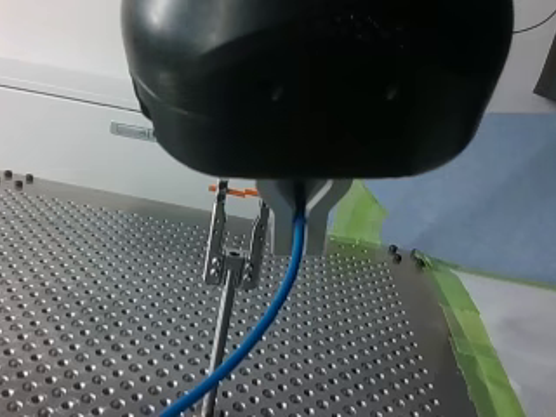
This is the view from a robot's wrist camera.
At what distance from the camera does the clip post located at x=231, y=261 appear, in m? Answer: approx. 0.303 m
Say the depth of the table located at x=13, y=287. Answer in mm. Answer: approx. 450 mm
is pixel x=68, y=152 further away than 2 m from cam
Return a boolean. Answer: false
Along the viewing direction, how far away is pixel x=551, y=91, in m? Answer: approx. 1.226 m
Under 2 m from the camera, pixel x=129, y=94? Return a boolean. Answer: true
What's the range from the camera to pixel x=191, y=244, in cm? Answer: approx. 60.7 cm
